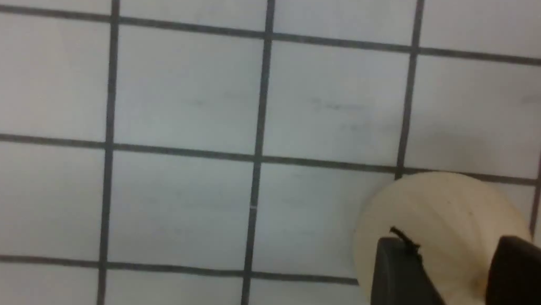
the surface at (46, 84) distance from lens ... 15.5 centimeters
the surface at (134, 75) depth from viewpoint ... 15.7 centimeters
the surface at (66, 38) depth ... 15.4 centimeters
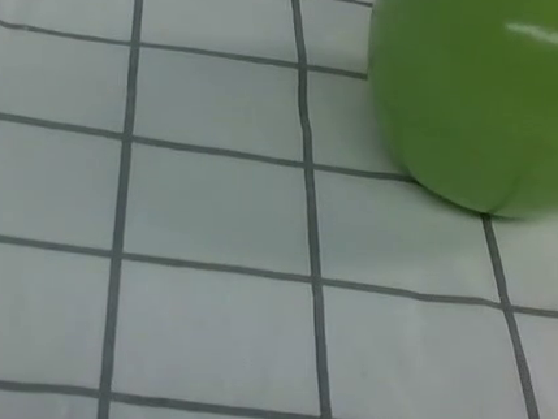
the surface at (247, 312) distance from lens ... 26.6 centimeters
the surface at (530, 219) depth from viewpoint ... 31.3 centimeters
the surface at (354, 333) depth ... 27.0 centimeters
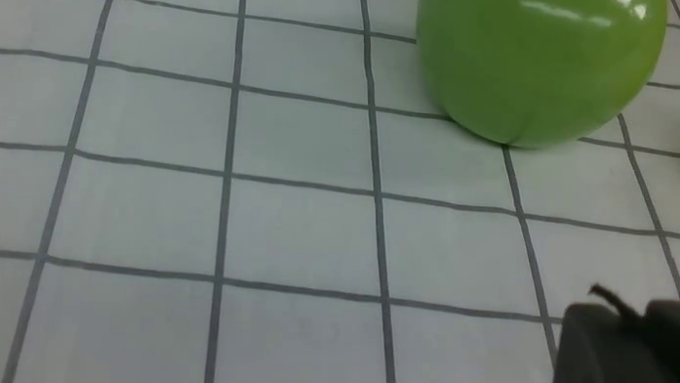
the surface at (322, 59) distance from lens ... 31.5 centimeters
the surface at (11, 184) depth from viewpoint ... 24.5 centimeters
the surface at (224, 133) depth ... 27.8 centimeters
